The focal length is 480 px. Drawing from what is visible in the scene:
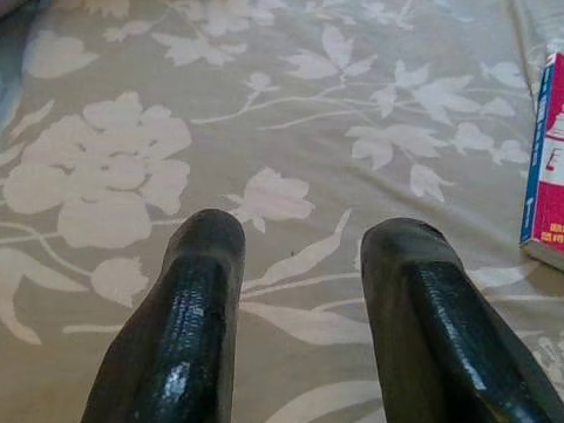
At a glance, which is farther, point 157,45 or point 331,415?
point 157,45

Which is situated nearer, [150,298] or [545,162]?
[150,298]

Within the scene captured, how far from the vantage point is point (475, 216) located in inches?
10.71

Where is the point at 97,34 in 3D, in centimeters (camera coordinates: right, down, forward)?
(-12.5, -12.0, 31.7)

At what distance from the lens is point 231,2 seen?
1.161 feet

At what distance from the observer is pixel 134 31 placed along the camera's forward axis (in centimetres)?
32.3

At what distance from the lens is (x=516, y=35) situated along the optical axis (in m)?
0.374

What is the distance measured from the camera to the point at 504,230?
268 millimetres

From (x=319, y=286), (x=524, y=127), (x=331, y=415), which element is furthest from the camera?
(x=524, y=127)

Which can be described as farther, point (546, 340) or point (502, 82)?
point (502, 82)

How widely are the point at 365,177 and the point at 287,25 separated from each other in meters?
0.144

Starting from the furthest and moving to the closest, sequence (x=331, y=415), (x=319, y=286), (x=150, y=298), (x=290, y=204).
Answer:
1. (x=290, y=204)
2. (x=319, y=286)
3. (x=331, y=415)
4. (x=150, y=298)

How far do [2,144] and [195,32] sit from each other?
0.149 meters

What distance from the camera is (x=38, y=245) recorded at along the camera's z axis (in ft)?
0.753

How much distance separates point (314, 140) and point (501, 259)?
0.125m

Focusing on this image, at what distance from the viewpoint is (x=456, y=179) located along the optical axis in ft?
0.939

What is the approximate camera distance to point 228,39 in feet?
1.087

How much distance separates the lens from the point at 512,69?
34.9 centimetres

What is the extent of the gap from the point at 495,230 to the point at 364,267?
192 millimetres

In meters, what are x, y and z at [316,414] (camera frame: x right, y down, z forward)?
(0.015, 0.092, 0.212)

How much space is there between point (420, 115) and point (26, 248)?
0.248m

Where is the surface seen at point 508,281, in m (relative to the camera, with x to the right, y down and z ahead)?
(0.120, 0.038, 0.252)

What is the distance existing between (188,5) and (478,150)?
0.229 metres
